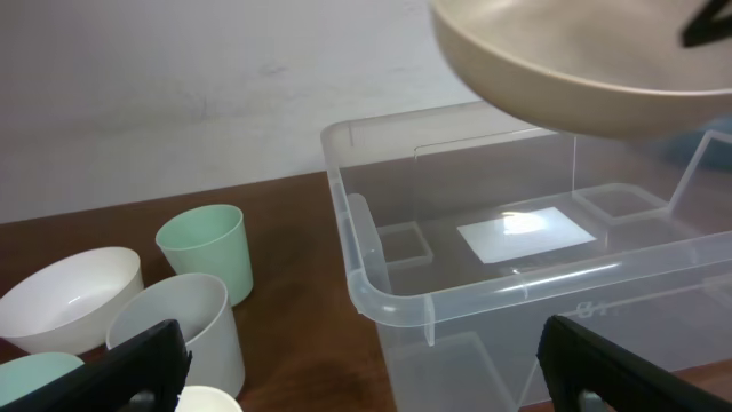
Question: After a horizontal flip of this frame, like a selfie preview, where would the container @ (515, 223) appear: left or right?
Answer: Left

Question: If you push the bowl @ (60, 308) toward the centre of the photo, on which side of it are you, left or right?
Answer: Left

